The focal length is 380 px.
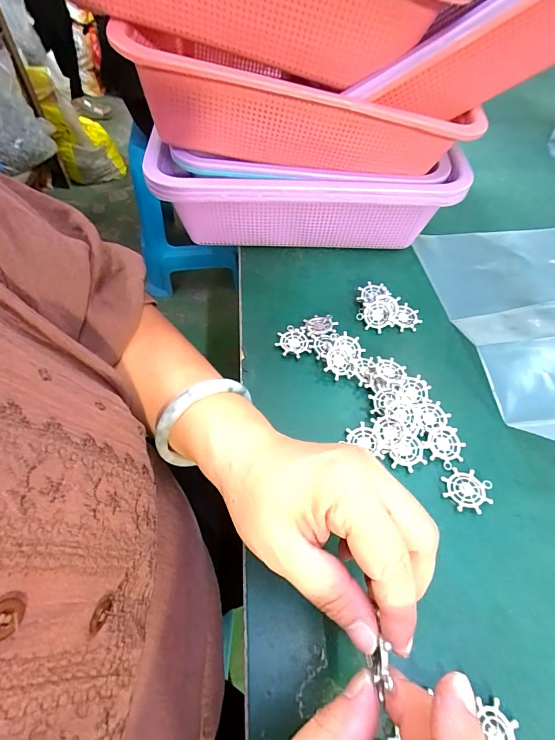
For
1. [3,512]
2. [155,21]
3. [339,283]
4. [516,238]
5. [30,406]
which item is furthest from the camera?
[516,238]

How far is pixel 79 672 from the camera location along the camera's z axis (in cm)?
14.4

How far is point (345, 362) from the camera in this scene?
1.071 feet

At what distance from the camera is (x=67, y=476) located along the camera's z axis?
0.156 meters

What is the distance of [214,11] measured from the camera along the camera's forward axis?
0.774ft

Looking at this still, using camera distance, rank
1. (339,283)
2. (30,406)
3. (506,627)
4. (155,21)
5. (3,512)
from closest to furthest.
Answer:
(3,512) → (30,406) → (506,627) → (155,21) → (339,283)

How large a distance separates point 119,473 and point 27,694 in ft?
0.273

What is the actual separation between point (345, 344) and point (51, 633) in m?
0.269

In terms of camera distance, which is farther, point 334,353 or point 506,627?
point 334,353

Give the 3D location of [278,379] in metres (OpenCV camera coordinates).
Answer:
(0.001, 0.008, 0.325)

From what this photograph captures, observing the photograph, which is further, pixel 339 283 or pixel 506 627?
pixel 339 283

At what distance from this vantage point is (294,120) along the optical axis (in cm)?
31.3

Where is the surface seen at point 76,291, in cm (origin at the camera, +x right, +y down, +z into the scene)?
(-11.9, -4.7, 22.2)

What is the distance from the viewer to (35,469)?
0.474ft

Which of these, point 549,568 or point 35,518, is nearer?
point 35,518

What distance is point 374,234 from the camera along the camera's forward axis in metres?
0.397

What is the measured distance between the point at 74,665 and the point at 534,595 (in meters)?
0.265

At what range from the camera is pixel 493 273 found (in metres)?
0.413

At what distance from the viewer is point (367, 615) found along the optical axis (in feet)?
0.528

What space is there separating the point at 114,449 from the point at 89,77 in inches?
103.24

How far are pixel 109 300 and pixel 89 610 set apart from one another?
0.186m

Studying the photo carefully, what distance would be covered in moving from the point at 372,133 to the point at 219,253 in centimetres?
97.7

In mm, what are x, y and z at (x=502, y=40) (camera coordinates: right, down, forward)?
(164, -241, 275)
